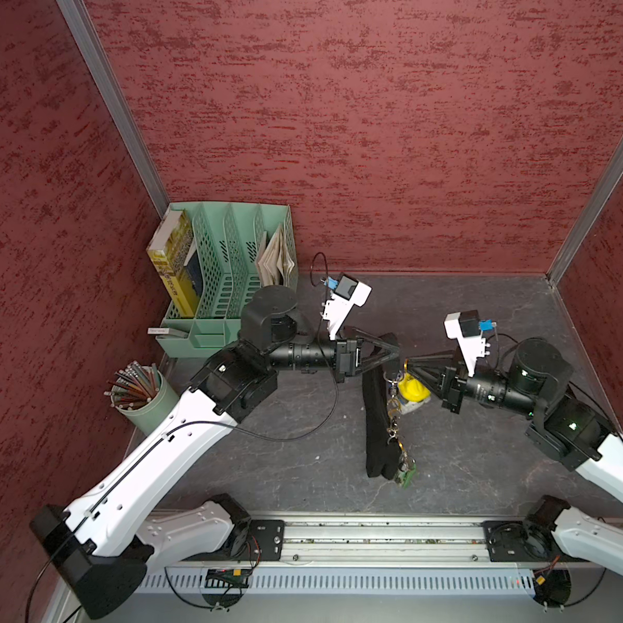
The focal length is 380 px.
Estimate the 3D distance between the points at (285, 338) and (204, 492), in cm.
54.0
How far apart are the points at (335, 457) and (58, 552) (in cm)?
56.6
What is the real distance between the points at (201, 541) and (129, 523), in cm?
22.6
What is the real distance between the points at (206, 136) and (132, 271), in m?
0.380
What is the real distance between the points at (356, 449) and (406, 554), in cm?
23.0
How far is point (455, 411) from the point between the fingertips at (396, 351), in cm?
12.4
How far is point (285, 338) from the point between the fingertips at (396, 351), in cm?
17.4
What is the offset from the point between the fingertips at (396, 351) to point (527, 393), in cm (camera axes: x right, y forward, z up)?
17.2, -5.7, -5.1
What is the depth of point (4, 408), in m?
0.602
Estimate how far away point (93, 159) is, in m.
0.792
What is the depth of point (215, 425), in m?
0.441
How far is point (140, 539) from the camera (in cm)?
47.4
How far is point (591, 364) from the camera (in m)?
1.085
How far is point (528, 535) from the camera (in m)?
0.667
